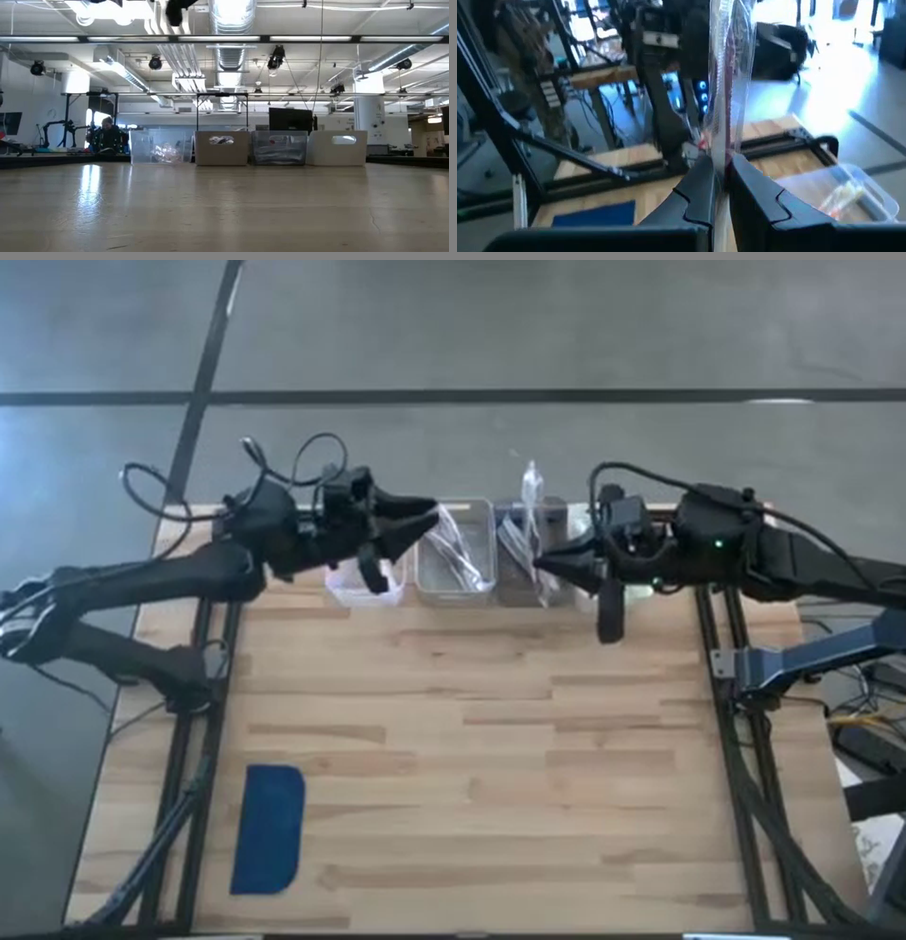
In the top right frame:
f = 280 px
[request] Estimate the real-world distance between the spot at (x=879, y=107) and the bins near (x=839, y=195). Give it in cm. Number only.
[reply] 235.4
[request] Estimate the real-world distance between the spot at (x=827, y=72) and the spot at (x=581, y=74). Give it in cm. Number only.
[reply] 275.0
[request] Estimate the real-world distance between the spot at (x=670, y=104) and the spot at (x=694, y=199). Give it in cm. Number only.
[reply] 60.0
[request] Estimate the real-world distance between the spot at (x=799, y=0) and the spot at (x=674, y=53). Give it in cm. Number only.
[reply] 486.9
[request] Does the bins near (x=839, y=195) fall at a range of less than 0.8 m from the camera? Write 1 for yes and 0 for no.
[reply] 1
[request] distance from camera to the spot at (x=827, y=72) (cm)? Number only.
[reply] 315.3
